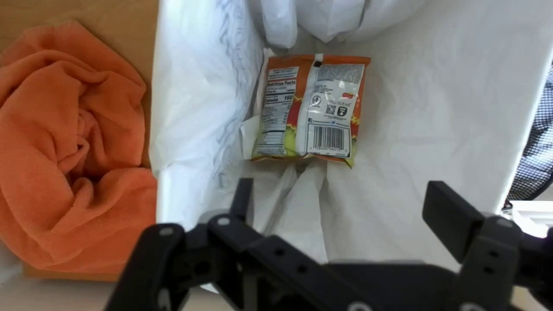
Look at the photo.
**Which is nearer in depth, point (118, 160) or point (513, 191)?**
point (118, 160)

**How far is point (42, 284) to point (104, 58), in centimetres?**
40.2

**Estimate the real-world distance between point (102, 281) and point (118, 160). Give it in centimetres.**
22.9

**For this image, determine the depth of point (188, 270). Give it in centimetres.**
11.1

